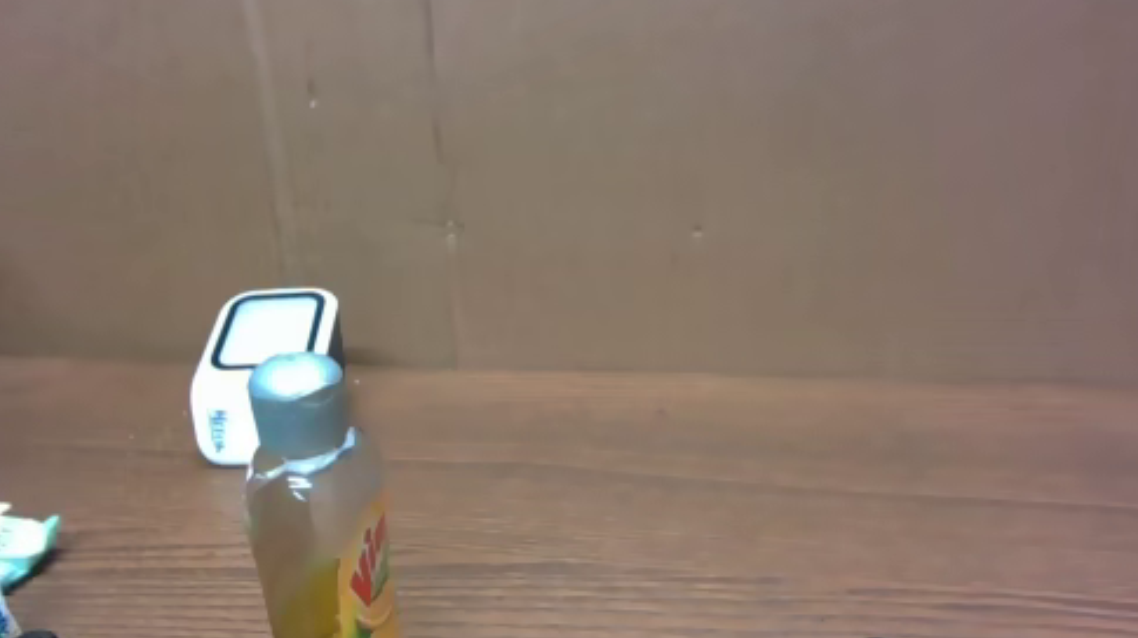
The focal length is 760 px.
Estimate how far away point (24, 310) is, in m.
0.740
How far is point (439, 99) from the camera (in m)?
0.568
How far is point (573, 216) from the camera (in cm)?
58.1
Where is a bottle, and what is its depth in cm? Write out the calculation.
Location: (313, 489)
Endpoints: (259, 576), (387, 556)
Size in the image = sqrt((387 - 259)**2 + (576 - 556)**2) = 130 px
Physical size ~ 4.4 cm
Distance = focal length * physical size / size in the image = 760 * 4.4 / 130 = 25.7 cm
